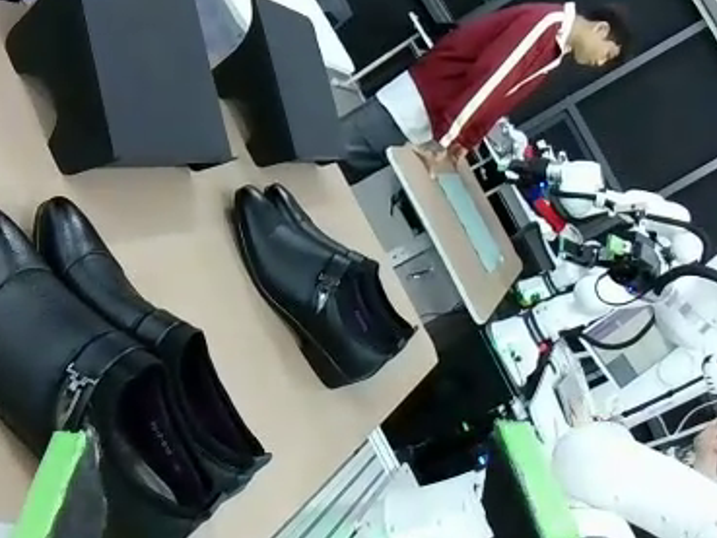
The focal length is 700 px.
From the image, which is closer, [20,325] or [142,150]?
[20,325]

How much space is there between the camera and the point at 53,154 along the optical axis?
59.5cm

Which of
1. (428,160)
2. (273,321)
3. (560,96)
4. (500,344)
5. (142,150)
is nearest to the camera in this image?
(142,150)

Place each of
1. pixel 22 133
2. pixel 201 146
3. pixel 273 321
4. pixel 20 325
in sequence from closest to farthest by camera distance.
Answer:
pixel 20 325 < pixel 22 133 < pixel 201 146 < pixel 273 321

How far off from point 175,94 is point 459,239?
61.87 inches

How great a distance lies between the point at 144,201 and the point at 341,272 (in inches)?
9.64

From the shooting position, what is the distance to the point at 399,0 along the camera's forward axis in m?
4.35

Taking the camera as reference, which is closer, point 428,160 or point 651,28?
point 428,160

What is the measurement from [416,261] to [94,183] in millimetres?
1411

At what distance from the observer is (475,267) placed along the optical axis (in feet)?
7.23

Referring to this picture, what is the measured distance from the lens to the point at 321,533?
0.92 m

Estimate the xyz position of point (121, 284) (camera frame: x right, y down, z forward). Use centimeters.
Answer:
(-17.9, 1.2, 51.3)

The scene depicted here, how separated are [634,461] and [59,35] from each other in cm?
88.7

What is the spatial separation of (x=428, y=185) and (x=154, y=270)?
1.61 m

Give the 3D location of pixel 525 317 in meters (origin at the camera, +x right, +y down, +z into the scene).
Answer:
(0.504, 0.147, 2.081)

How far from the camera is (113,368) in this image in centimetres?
42.3

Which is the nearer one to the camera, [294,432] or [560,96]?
[294,432]

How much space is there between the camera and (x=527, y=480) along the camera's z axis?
128mm

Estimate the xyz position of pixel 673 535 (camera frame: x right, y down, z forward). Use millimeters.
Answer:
(448, 373, 878)

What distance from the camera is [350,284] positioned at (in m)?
0.82

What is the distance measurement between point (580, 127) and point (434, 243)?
2.52m

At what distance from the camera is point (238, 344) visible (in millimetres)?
714

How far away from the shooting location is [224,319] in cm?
71.8
